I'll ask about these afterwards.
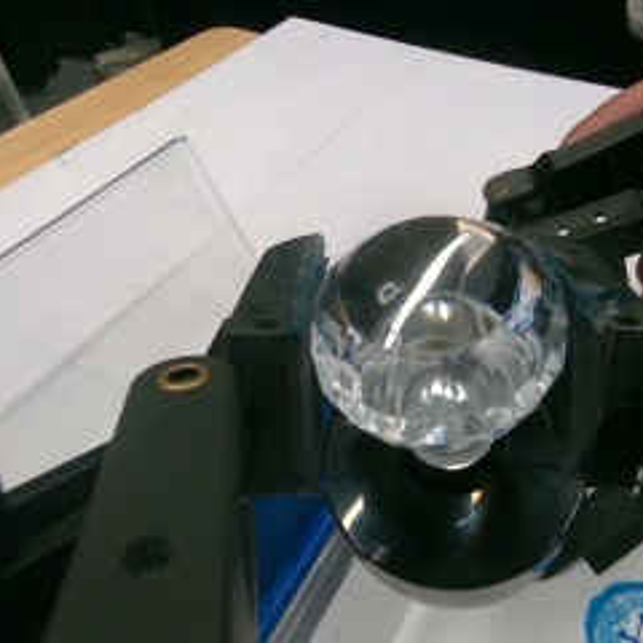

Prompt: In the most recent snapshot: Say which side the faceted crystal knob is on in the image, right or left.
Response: right

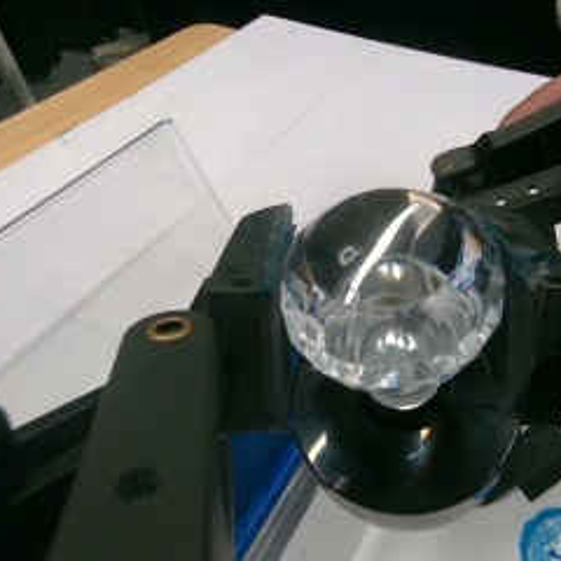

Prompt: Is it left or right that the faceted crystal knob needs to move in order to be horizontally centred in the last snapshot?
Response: left

